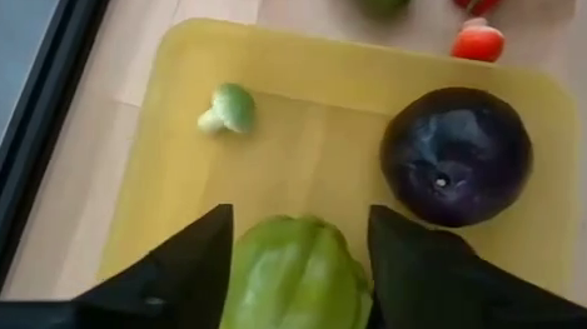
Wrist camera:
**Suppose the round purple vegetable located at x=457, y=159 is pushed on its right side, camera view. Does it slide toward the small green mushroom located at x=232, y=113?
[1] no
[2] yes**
2

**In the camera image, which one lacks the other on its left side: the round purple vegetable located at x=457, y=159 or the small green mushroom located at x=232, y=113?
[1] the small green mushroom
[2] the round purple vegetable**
1

